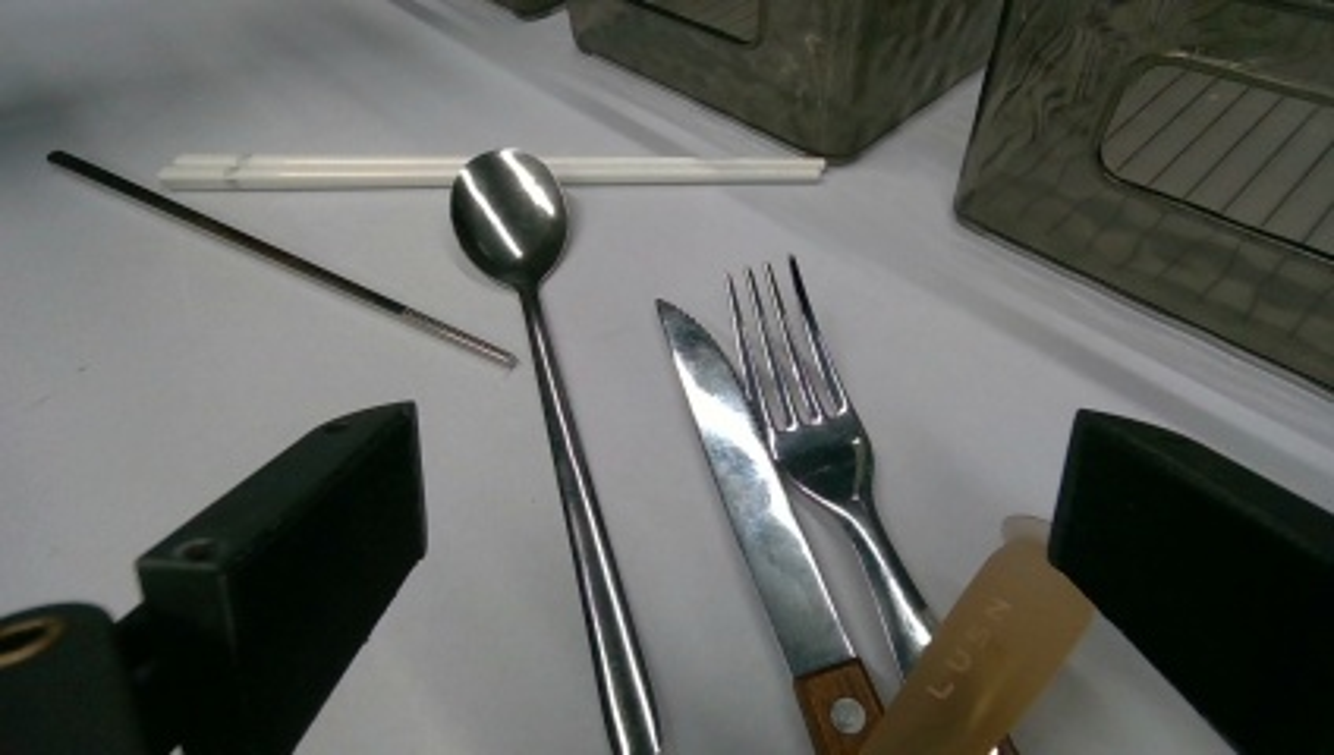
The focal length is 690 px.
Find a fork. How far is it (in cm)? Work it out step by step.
Location: (816, 438)
Edge pixels: (797, 485), (873, 453)
Span in pixels = sqrt((873 - 797)^2 + (485 - 453)^2) = 82 px
True span ≈ 1.9 cm
Distance from the camera = focal length * true span / span in pixels = 690 * 1.9 / 82 = 16.0 cm
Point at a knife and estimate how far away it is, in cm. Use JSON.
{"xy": [832, 684], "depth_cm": 12.3}
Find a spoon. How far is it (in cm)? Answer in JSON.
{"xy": [508, 199], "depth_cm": 21.3}
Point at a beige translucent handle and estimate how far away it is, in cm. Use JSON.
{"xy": [1017, 621], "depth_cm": 11.0}
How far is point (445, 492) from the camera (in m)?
0.164
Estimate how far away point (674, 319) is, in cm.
19.0
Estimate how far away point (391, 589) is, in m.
0.079
